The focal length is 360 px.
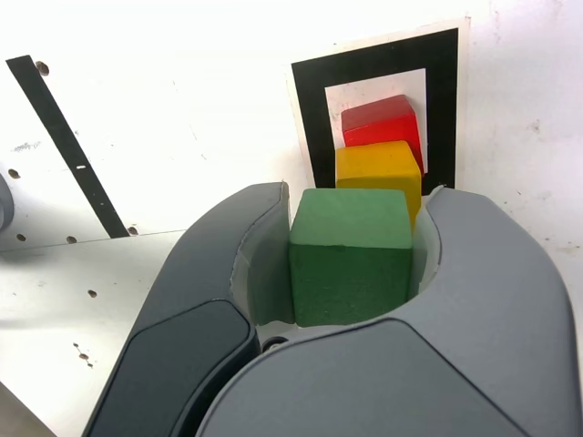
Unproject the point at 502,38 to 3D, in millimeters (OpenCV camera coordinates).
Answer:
(122, -103, 200)

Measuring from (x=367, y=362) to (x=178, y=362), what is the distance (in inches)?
1.31

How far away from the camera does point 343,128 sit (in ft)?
0.673

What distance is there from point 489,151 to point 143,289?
0.318 meters

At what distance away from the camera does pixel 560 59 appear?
0.203 m

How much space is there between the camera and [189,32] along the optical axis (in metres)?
0.217

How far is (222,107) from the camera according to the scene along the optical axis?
9.46 inches

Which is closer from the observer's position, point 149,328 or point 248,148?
point 149,328

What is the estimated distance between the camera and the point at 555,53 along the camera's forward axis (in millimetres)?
201

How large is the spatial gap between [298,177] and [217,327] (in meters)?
0.201

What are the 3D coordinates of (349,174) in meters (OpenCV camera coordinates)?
(0.030, -0.022, 0.176)

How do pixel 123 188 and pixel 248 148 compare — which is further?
pixel 123 188

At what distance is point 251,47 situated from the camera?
0.716 feet

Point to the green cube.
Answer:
(352, 259)

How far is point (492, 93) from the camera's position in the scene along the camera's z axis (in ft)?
0.709

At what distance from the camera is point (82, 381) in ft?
1.485

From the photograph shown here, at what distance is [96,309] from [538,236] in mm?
413

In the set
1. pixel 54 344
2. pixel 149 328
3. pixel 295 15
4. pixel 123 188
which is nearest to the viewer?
pixel 149 328
